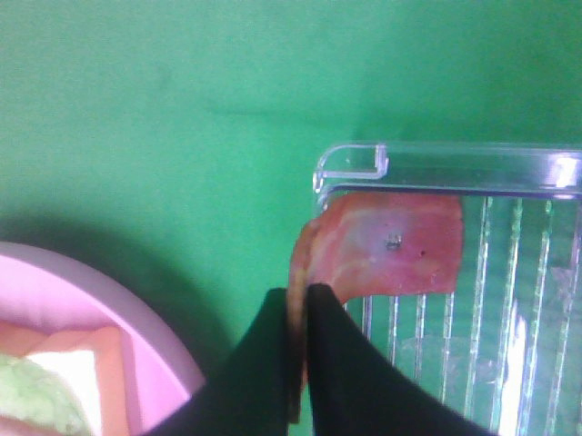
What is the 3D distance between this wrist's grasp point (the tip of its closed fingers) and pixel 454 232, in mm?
90

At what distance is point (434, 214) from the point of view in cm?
17.7

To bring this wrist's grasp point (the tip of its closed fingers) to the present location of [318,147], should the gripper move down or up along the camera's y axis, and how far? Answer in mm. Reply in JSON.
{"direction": "up", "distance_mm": 54}

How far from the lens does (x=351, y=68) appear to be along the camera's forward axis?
18.6 cm

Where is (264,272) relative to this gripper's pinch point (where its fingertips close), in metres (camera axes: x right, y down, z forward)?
(-0.012, 0.001, 0.087)

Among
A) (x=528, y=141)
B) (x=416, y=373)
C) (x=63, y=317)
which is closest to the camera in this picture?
(x=528, y=141)

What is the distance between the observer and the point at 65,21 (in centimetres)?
20.7

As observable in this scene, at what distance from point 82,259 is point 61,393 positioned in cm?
6.1

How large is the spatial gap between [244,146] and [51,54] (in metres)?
0.100

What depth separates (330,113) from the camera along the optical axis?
190mm

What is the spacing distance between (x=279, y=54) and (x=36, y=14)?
11.5 centimetres

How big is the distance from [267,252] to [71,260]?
0.282ft

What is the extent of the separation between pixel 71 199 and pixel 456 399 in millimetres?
202

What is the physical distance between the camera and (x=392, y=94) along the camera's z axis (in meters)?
0.184

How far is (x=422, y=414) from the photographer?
6.4cm

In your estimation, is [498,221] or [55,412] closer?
[498,221]

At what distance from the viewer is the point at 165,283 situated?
0.218 meters

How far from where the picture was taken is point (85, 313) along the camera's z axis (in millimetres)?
222

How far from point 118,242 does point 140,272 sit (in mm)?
18

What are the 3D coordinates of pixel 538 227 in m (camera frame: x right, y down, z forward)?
(0.100, 0.010, 0.184)

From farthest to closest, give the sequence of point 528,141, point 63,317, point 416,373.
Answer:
point 63,317, point 416,373, point 528,141

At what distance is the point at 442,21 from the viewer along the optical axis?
17.5cm

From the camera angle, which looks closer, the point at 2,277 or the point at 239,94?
the point at 239,94

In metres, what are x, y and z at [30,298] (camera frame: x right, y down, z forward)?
(-0.128, 0.048, 0.227)

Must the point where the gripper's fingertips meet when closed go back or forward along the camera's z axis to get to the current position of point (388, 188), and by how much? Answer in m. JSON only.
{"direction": "forward", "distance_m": 0.024}

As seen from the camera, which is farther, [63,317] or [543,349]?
[63,317]

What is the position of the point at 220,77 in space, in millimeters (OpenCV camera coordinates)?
(-30, -54, 197)
